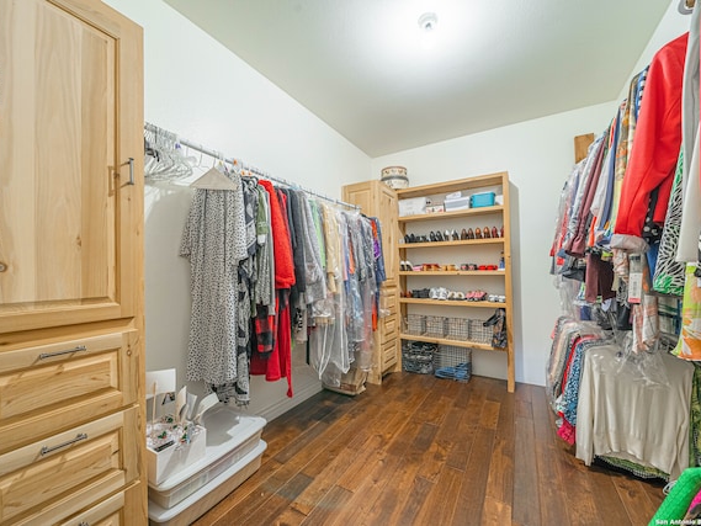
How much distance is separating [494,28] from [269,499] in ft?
8.91

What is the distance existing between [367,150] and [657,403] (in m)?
3.06

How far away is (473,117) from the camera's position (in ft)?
8.22

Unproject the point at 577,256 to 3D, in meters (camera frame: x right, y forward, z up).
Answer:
(1.08, 1.28, 0.03)

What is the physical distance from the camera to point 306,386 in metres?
2.38

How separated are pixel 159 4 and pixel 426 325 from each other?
2.97m

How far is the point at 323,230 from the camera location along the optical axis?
189cm

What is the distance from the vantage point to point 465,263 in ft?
9.28

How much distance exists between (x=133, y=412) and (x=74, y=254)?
525mm

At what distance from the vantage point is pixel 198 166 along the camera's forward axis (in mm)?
1685

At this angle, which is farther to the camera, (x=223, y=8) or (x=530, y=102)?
(x=530, y=102)

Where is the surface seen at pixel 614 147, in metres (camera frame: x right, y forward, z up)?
(0.97, 0.98, 0.42)

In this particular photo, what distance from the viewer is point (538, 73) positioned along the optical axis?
1.91 m

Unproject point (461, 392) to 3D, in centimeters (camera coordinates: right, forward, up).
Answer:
(97, 238, -112)

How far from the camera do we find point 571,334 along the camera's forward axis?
1693 mm

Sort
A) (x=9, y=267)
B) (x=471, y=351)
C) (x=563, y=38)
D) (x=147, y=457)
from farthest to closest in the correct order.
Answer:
(x=471, y=351)
(x=563, y=38)
(x=147, y=457)
(x=9, y=267)

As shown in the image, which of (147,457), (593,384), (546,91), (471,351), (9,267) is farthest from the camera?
(471,351)

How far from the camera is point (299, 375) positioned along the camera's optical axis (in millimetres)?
2346

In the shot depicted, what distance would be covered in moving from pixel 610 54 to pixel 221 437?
10.5 feet

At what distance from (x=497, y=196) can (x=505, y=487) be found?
220cm

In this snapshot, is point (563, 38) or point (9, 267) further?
point (563, 38)

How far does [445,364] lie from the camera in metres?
2.79

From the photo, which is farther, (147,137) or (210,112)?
(210,112)
